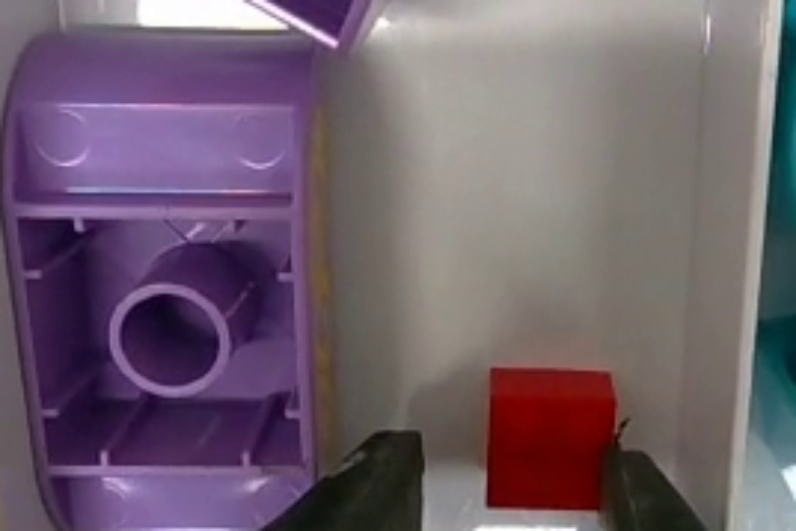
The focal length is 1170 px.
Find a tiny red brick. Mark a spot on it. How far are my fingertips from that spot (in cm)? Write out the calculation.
Where the fingertips would meet: at (501, 467), depth ≈ 14.9 cm
Tiny red brick: at (556, 434), depth ≈ 14.9 cm
Ahead = object depth - fingertip depth = 14.9 - 14.9 = 0.0 cm
Right of the fingertips ≈ 0.7 cm
Down from the fingertips ≈ -0.4 cm
Straight-line distance = √(ahead² + right² + down²) = √(0.0² + 0.7² + (-0.4)²) = 0.8 cm
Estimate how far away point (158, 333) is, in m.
0.133
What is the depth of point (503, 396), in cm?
14.8
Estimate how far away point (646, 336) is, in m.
0.153
